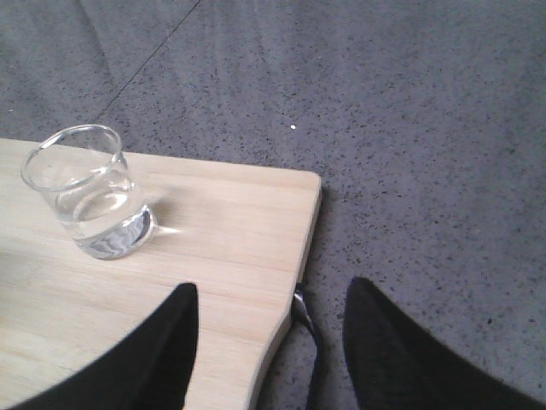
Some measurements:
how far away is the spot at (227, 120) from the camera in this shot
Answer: About 34.6 cm
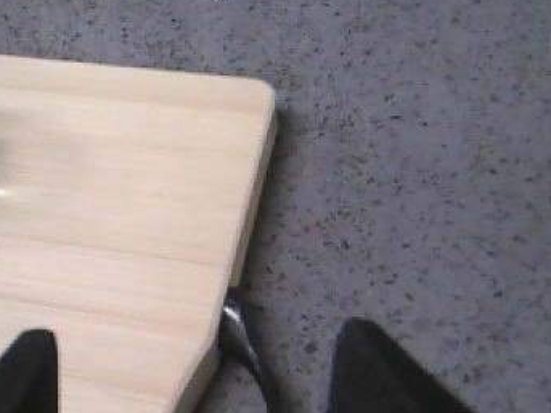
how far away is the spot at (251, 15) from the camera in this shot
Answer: About 31.2 cm
